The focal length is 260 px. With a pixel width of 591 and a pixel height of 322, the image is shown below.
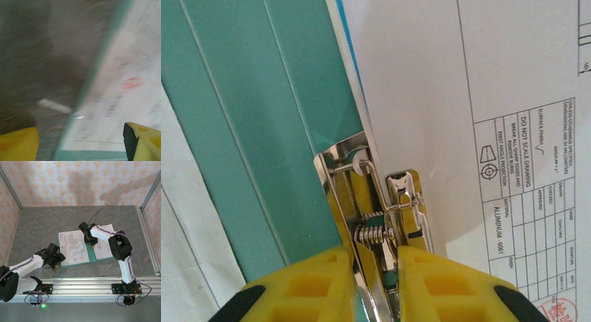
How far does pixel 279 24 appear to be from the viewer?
73mm

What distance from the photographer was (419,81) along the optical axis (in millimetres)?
72

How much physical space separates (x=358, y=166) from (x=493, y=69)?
4.7 centimetres

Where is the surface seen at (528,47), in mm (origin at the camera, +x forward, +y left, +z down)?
(78, -45, -33)

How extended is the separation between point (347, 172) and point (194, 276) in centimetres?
6.9

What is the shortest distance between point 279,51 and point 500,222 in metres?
0.087

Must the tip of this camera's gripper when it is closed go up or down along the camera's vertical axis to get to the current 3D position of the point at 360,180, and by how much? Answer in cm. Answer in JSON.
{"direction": "up", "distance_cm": 2.9}

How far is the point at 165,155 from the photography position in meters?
0.080

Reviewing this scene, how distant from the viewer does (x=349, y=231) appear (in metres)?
0.080

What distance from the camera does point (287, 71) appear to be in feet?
0.239

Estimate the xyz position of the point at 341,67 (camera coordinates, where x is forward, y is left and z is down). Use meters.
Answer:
(0.072, 0.010, -0.025)

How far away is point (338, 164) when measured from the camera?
77 millimetres

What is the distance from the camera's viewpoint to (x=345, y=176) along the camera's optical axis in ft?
0.255

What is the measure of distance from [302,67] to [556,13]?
0.075 metres

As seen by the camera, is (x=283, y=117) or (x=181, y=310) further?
(x=181, y=310)

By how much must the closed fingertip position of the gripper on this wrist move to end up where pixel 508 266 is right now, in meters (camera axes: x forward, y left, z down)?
(0.001, -0.047, 0.004)

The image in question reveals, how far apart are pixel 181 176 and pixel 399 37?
3.12 inches

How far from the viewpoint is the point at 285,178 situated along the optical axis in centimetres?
8.1

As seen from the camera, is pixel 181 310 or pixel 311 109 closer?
pixel 311 109

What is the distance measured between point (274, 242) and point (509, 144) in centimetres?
8.1

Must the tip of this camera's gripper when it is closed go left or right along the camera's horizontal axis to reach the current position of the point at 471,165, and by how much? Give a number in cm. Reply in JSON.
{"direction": "right", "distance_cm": 2.8}

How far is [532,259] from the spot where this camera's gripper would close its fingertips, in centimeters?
5.8

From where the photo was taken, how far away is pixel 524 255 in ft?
0.318

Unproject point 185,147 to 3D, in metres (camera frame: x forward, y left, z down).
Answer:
(0.080, 0.059, -0.003)
